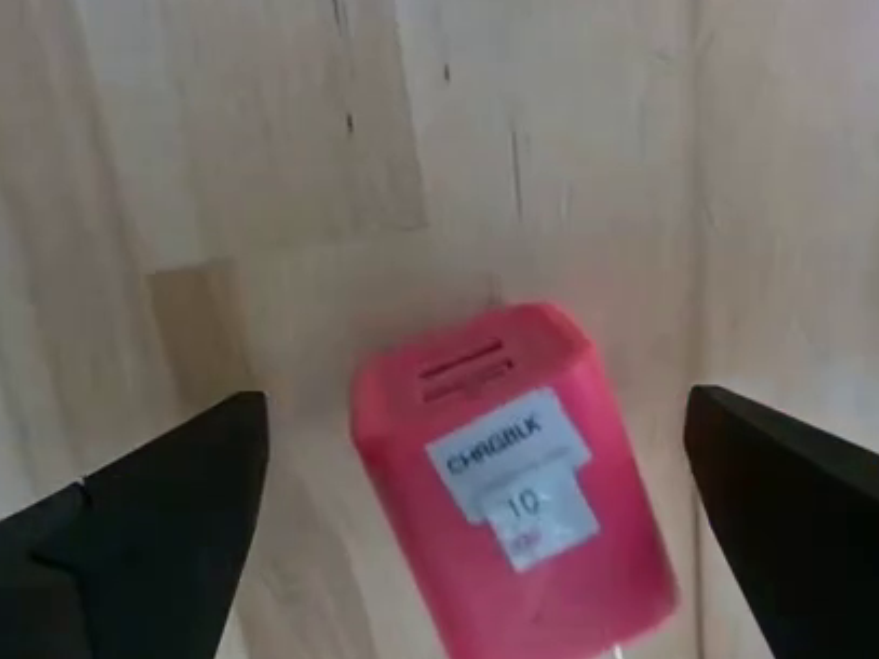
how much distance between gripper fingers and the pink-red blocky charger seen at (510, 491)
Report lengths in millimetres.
27

